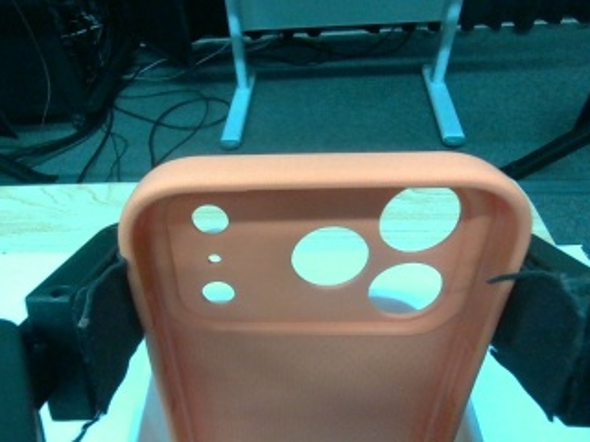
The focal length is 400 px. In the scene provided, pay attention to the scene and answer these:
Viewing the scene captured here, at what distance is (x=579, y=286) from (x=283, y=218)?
0.05 meters

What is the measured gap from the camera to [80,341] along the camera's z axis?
0.212 feet

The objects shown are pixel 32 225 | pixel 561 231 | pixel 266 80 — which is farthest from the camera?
pixel 266 80

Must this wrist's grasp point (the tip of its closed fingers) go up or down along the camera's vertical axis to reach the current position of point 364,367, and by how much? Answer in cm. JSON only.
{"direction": "down", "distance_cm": 2.9}

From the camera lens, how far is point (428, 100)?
1565 mm

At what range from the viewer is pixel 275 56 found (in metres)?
1.86

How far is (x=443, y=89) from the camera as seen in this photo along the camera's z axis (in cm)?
153.1

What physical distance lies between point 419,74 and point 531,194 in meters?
0.73

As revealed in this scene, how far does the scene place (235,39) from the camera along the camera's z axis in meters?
1.47

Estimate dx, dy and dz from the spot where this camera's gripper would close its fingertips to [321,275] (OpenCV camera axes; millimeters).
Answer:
(16, 29, 150)

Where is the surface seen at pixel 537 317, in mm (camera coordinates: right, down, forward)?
(45, 18, 77)

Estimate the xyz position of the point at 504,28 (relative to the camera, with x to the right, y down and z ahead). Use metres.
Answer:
(0.981, -0.907, 1.940)

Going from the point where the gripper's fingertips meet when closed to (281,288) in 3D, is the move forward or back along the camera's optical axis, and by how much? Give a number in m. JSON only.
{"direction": "back", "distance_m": 0.025}

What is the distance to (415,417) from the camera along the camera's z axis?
4.35 inches

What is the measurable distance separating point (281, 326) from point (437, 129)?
147.8 centimetres

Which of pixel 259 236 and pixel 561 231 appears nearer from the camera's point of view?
pixel 259 236

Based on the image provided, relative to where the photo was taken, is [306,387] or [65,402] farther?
[306,387]

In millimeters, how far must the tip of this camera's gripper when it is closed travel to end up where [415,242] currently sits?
194

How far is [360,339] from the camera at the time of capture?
94mm

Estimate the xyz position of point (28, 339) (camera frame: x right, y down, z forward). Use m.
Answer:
(-0.045, 0.020, 0.064)

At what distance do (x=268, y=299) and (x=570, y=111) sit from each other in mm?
1760

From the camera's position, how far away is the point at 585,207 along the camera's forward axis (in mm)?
1186

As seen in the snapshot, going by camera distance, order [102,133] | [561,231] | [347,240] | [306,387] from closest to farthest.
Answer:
[306,387] → [347,240] → [561,231] → [102,133]

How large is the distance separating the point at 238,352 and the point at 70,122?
1.68 metres

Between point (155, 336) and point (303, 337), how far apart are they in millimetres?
33

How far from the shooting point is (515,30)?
1909 millimetres

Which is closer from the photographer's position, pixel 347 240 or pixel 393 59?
pixel 347 240
